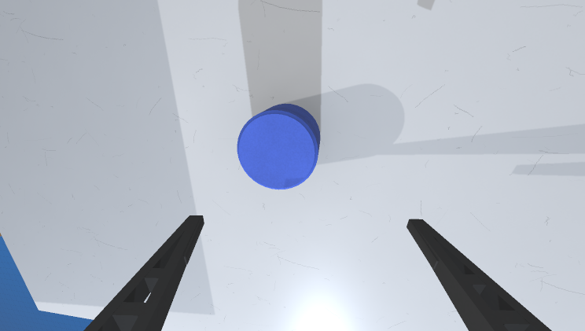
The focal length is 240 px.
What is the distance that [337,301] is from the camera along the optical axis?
6.82 inches

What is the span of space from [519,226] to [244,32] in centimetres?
17.7

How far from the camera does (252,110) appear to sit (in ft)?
0.445

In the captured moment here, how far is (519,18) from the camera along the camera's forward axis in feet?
0.352

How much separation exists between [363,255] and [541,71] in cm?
12.5

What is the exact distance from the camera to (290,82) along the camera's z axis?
12.8 cm

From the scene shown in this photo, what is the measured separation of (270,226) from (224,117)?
76 mm

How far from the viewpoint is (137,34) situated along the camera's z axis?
0.425 feet

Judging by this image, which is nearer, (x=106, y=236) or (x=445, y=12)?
(x=445, y=12)

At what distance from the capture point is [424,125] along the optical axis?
126mm

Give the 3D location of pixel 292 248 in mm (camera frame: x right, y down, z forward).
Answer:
(-1, 55, 164)

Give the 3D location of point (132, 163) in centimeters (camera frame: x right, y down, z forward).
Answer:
(-10.9, -0.2, 15.9)

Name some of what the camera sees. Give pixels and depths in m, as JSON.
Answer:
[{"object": "cylinder", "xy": [279, 146], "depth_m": 0.108}]

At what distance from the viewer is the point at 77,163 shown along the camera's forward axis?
166 millimetres

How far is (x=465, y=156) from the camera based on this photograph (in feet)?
0.423

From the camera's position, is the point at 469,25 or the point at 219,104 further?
the point at 219,104

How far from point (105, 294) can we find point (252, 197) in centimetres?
18.0
